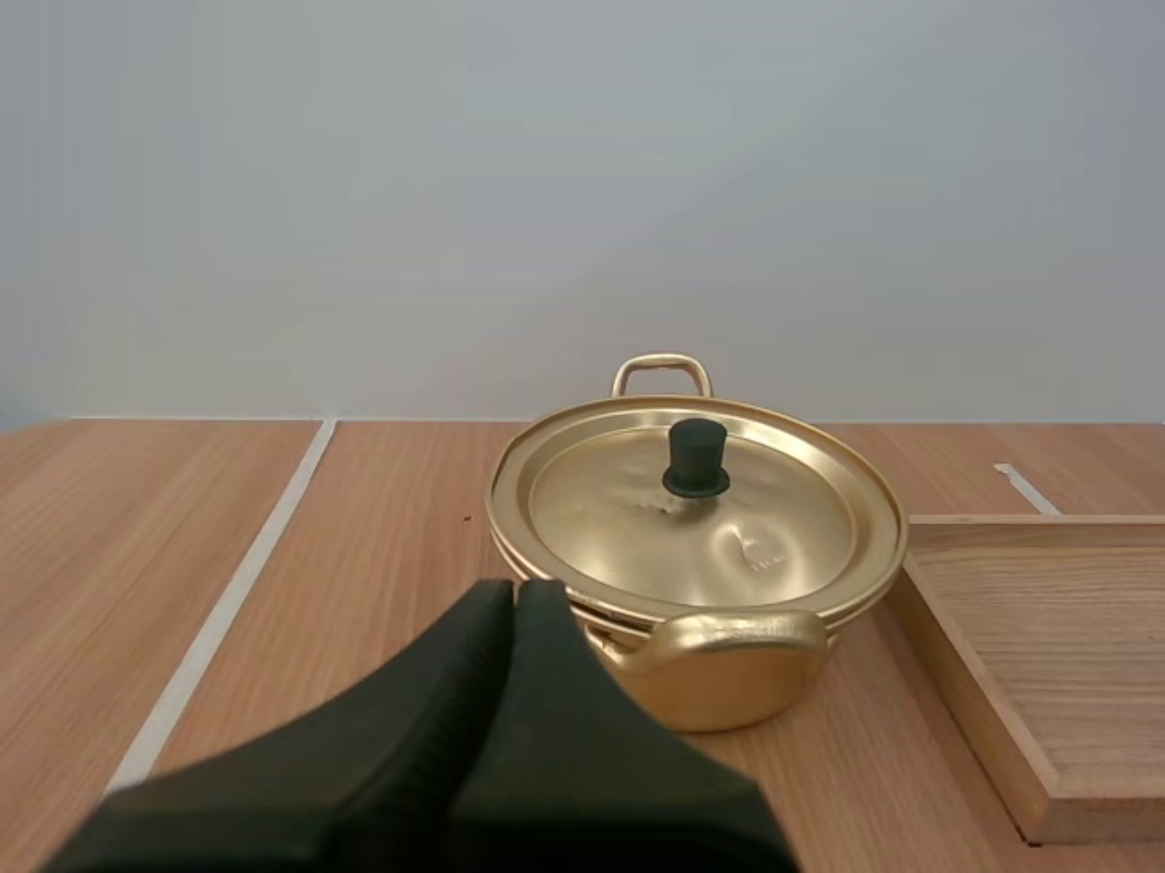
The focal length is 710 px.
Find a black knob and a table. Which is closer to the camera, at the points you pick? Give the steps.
Black knob: pixel (692, 457), depth: about 27.7 cm
Table: pixel (128, 546), depth: about 35.8 cm
Depths: 27.7 < 35.8
Answer: black knob
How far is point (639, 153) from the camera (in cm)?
41.1
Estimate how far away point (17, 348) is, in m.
0.452
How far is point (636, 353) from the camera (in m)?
0.474
